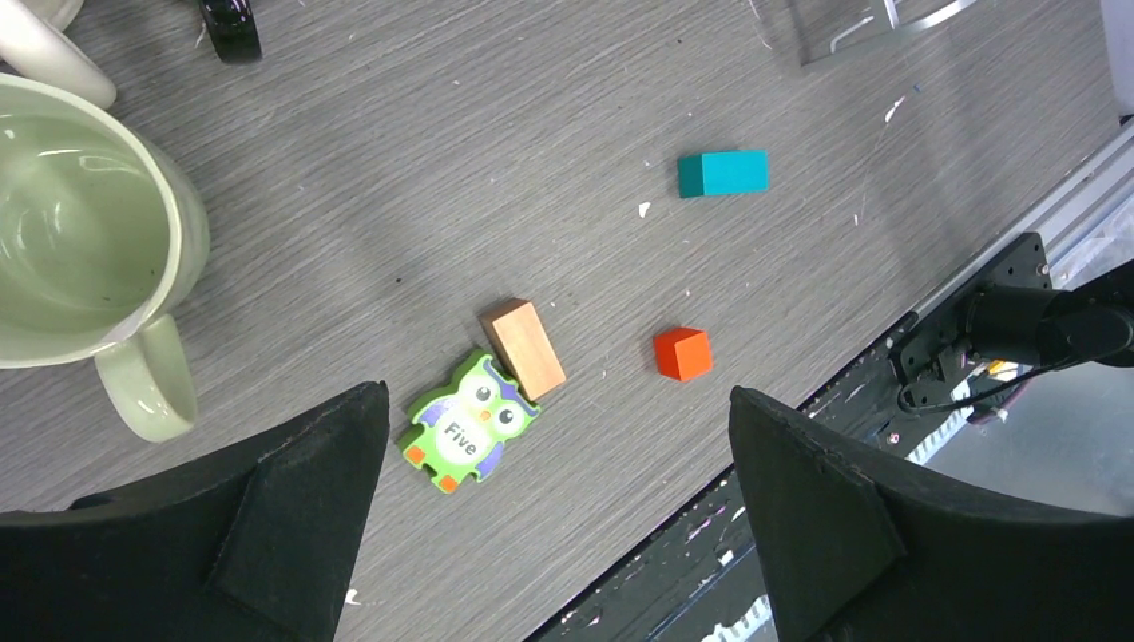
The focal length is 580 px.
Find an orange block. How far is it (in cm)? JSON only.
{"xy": [685, 353], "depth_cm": 35.4}
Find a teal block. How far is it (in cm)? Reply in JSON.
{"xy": [721, 173], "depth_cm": 34.7}
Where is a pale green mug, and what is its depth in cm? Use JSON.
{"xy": [80, 221], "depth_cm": 24.5}
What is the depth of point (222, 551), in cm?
7.8
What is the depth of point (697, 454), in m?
0.398
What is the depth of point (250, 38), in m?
0.205
